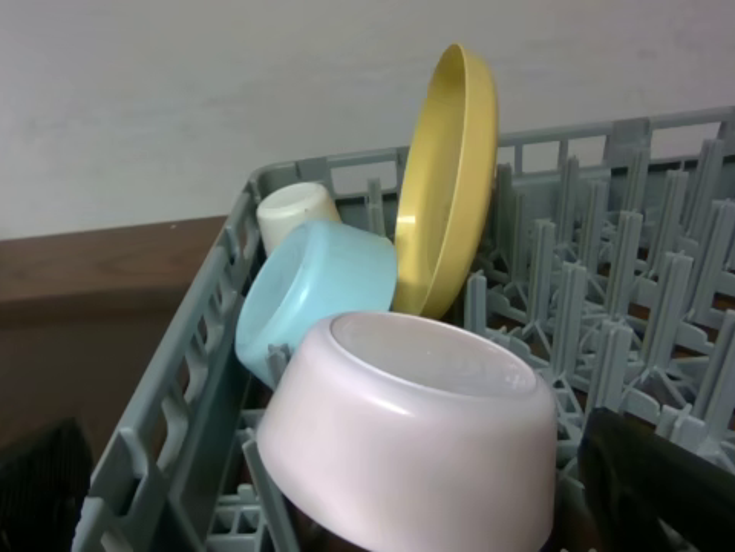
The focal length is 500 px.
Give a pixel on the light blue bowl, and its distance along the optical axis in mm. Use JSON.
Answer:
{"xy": [316, 292], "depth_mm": 255}

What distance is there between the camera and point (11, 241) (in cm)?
64.1

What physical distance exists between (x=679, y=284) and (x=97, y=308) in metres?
0.46

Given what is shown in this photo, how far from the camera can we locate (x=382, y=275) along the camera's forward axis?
0.886 ft

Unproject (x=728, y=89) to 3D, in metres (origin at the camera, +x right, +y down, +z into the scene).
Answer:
(0.383, -0.199, 0.560)

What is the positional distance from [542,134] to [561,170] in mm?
41

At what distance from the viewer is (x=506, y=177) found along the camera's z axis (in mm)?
463

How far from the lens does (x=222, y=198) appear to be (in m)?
0.62

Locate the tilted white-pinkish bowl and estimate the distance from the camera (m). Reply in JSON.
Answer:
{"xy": [414, 422], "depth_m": 0.154}

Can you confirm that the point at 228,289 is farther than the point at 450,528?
Yes

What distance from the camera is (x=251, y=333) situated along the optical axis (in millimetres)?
279

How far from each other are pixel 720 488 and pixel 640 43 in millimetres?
588

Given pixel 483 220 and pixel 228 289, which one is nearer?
pixel 483 220

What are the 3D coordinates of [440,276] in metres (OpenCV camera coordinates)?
(0.037, 0.000, 0.265)

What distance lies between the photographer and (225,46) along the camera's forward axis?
0.53 metres

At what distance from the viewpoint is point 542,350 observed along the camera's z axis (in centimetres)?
33.8

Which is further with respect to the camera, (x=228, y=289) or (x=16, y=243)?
(x=16, y=243)

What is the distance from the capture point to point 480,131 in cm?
24.9

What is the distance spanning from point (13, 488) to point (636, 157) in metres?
0.51
